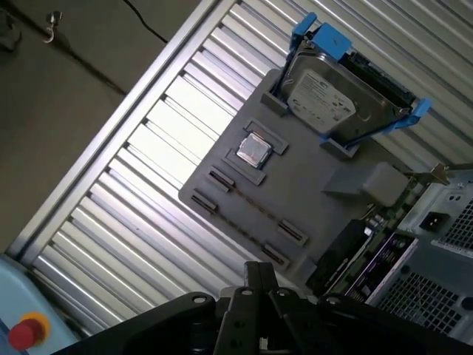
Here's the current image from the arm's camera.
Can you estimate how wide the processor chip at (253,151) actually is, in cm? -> roughly 3.6 cm
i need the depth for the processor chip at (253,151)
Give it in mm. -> roughly 355 mm
